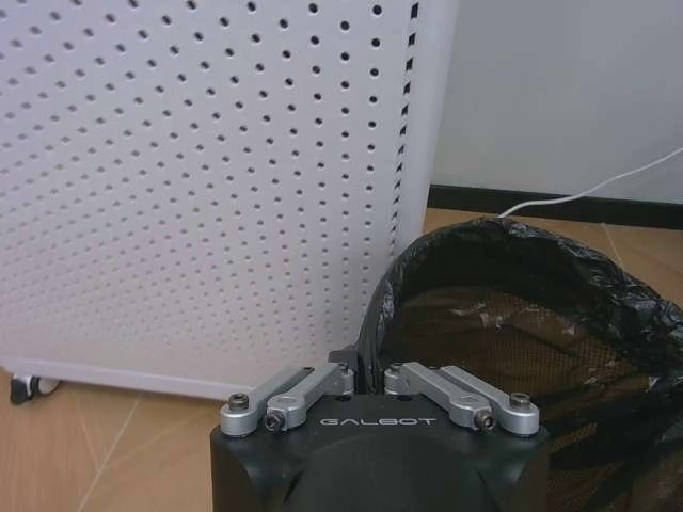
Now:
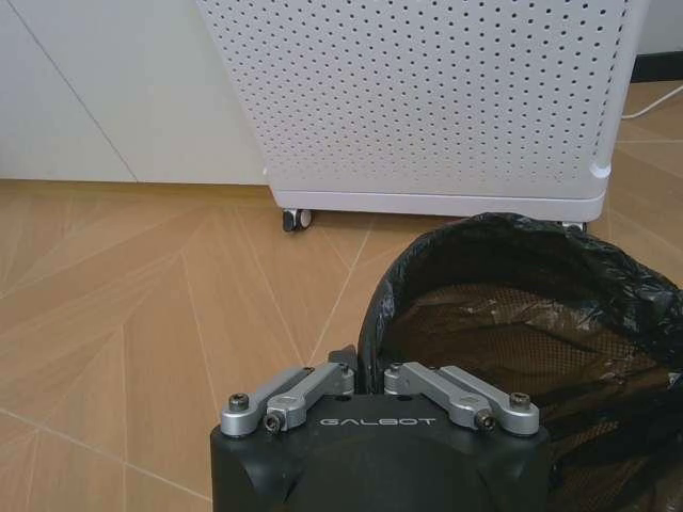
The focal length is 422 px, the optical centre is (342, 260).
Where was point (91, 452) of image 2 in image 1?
out of view
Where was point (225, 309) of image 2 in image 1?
out of view
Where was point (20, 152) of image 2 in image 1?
out of view
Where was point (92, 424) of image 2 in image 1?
out of view
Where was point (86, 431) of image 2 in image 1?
out of view
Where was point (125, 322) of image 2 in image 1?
out of view
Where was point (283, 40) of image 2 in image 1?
out of view
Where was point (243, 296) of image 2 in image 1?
out of view
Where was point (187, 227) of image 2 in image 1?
out of view
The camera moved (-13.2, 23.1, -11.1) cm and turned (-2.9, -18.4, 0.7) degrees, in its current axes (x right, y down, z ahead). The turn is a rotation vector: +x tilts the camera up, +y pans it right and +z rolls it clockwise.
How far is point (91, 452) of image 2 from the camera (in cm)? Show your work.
In image 1: out of view, so can't triangulate
Depth by eye ≈ 62.0 cm
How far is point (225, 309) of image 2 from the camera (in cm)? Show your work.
In image 1: out of view, so can't triangulate
Depth by eye ≈ 75.8 cm
